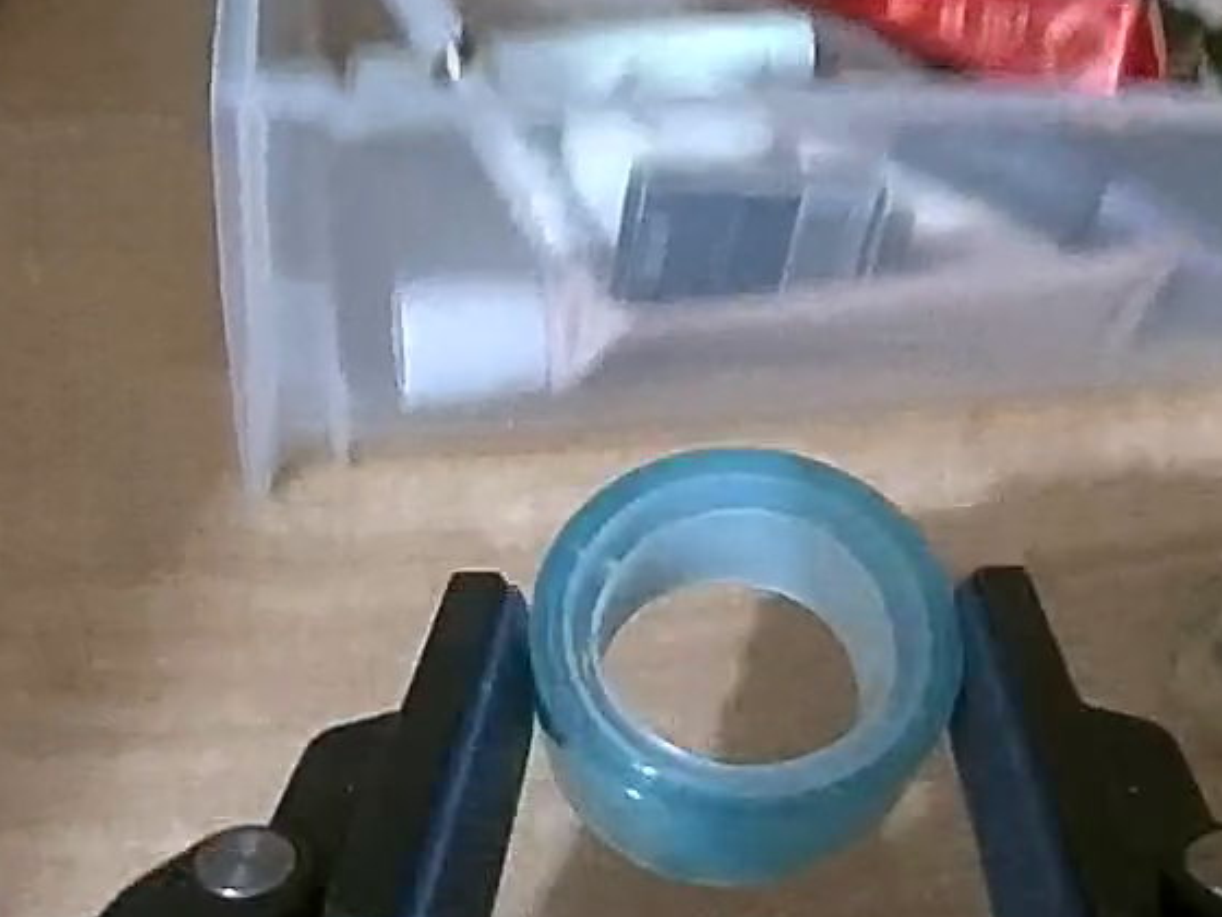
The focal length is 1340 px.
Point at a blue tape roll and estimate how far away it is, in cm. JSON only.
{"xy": [773, 520], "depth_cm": 12.4}
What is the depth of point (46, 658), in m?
0.173
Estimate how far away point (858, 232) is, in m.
0.210
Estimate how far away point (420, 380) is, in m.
0.206
